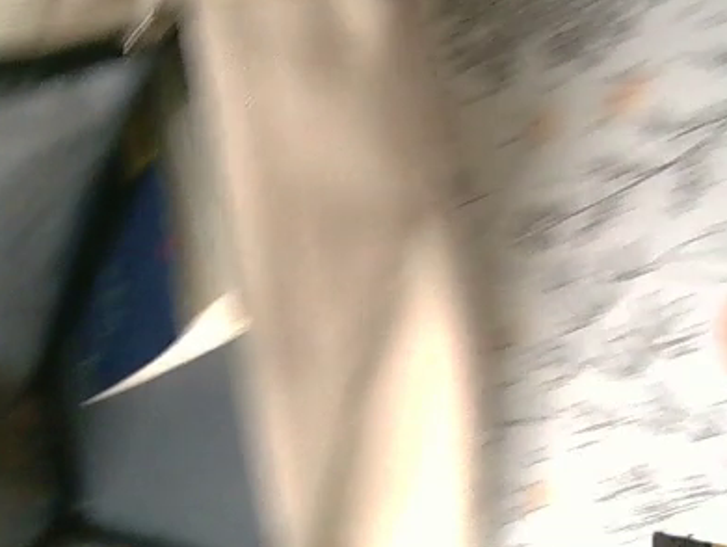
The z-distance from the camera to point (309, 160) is 19.2 cm.
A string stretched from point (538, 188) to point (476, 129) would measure 3.3 cm.
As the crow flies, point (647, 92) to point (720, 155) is 3.1 cm.
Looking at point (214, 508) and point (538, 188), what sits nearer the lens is point (538, 188).
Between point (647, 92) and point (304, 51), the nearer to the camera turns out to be point (304, 51).
